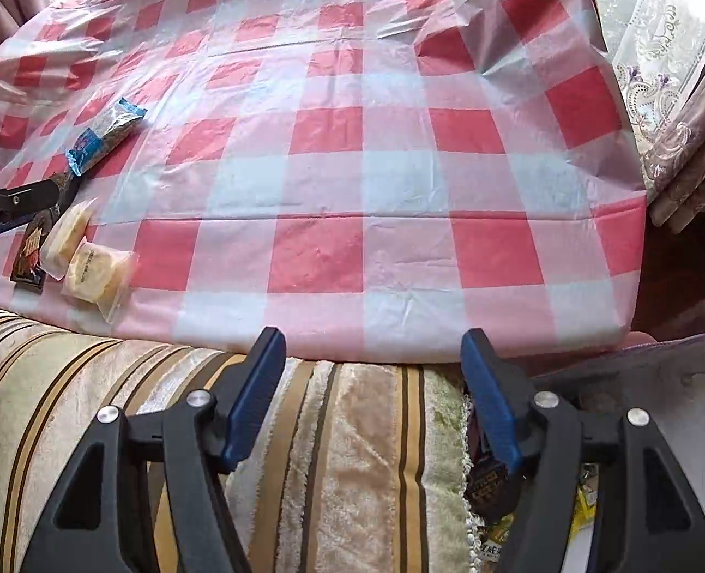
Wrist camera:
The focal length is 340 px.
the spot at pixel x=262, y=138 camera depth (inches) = 10
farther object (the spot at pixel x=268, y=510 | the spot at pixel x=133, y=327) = spot at pixel x=133, y=327
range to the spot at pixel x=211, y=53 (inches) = 12
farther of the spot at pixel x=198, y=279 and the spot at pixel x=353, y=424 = spot at pixel x=198, y=279
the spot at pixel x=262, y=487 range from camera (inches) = 4
